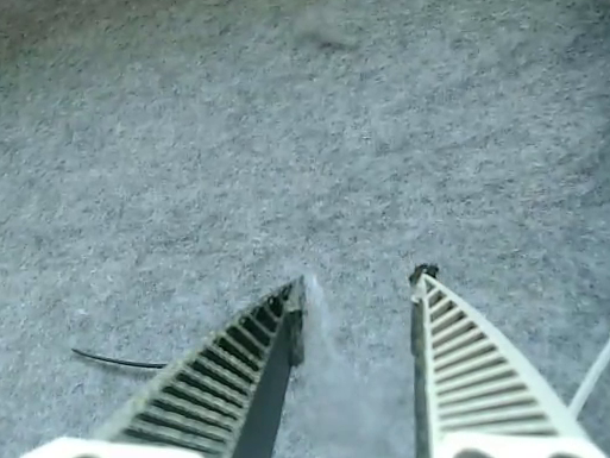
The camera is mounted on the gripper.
Which sits in front relative to the camera, the grey carpeted counter at (x=176, y=110) or the spot at (x=390, y=274)?
The spot at (x=390, y=274).
What's the distance from my viewpoint to the spot at (x=410, y=412)?
I'd say 18.4 cm.
Estimate depth: the spot at (x=510, y=93).
The spot at (x=510, y=93) sits about 22.7 cm away.
